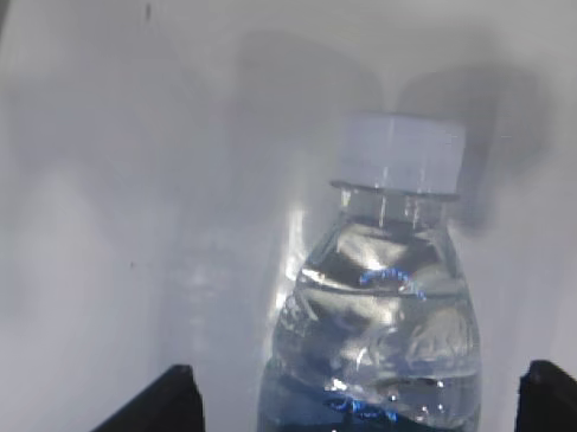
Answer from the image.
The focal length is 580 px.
Q: How far must the arm move sideways so the gripper is aligned with the bottle at (378, 352)? (in centimeters)
A: Around 0.5 centimeters to the right.
Q: How far past the fingertips, in the pointing direction, is the bottle at (378, 352)? (in centimeters)
A: About 1.7 centimeters along the axis.
